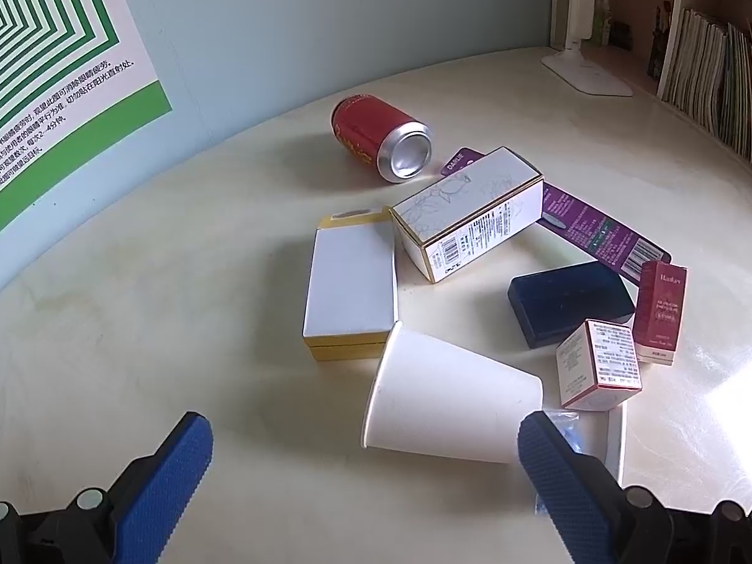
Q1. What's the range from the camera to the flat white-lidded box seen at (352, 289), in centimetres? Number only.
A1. 25.3

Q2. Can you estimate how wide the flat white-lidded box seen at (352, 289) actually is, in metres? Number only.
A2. 0.061

